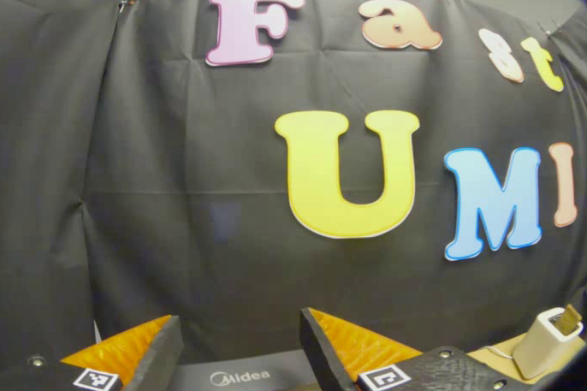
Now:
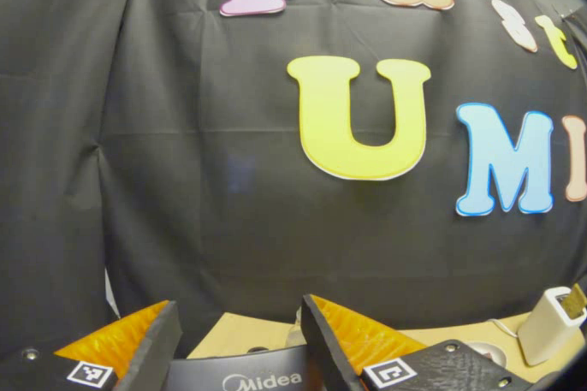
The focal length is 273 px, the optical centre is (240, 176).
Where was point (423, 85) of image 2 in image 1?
[411, 136]
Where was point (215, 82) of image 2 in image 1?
[201, 139]
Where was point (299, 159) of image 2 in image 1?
[289, 220]
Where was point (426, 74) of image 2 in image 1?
[415, 124]
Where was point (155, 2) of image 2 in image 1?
[140, 48]
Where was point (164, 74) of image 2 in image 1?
[149, 128]
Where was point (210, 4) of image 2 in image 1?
[195, 52]
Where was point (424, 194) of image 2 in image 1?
[413, 244]
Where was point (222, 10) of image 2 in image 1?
[209, 59]
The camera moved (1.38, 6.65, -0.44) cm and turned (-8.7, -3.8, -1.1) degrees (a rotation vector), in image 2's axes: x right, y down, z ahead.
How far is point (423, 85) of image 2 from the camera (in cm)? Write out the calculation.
Match in image 1: (411, 136)
Lens distortion: too large to triangulate
Depth by eye ≈ 53.0 cm
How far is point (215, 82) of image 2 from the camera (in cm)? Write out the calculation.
Match in image 1: (201, 139)
Lens distortion: too large to triangulate
Depth by eye ≈ 68.1 cm
